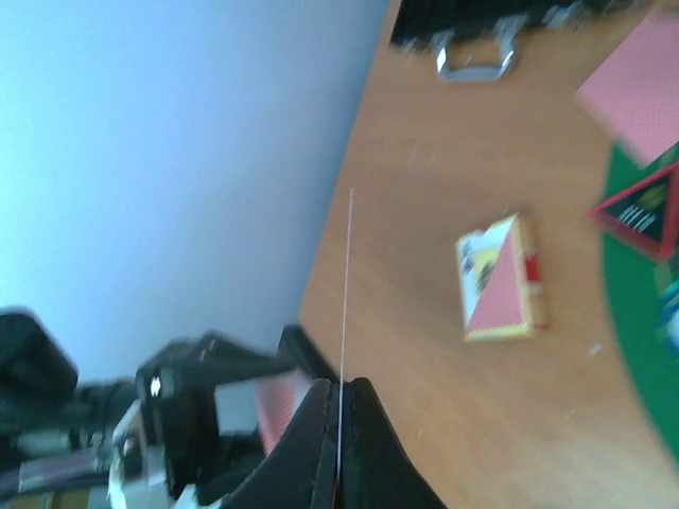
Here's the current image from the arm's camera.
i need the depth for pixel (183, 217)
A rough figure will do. 0.63 m
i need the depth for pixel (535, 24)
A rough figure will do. 0.35 m
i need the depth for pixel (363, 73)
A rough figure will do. 0.67 m
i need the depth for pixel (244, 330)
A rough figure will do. 0.73 m
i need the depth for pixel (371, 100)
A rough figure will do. 0.61 m
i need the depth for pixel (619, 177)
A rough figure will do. 0.28 m
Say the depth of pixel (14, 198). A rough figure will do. 0.54 m
